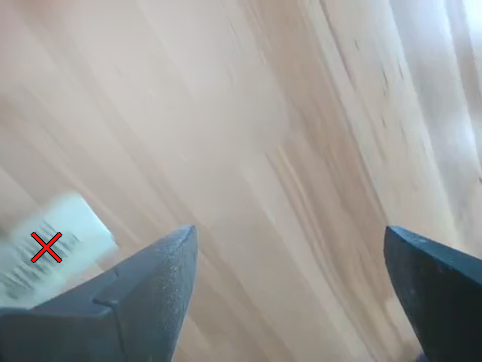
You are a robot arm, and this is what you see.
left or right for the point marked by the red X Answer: left
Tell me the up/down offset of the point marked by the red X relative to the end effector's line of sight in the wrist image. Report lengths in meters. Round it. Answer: 0.02 meters down
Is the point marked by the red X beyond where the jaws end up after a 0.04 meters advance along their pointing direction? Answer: no
